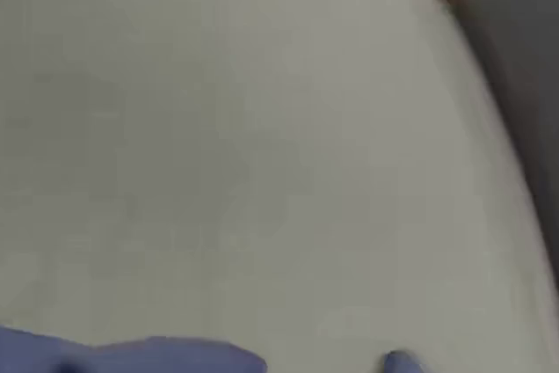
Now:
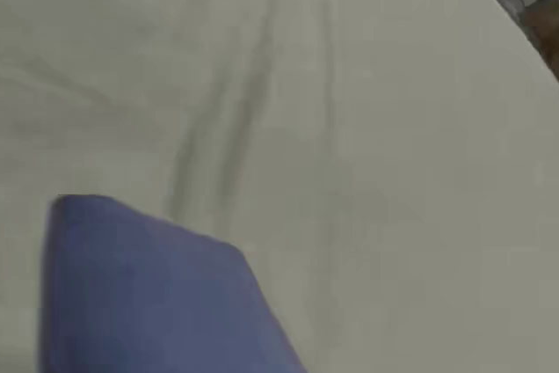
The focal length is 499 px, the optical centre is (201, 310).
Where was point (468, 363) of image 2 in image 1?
[290, 231]
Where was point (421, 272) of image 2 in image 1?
[177, 86]
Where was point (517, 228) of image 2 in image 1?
[365, 64]
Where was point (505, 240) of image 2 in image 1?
[347, 73]
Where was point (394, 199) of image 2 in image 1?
out of view
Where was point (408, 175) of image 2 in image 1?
out of view
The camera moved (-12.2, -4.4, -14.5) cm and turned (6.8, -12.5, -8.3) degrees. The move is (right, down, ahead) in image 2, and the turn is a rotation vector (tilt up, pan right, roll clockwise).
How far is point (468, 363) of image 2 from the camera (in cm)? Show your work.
In image 1: (290, 231)
Lens distortion: too large to triangulate
Estimated depth ≈ 37.1 cm
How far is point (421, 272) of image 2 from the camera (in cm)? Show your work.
In image 1: (177, 86)
Lens distortion: too large to triangulate
Estimated depth ≈ 36.6 cm
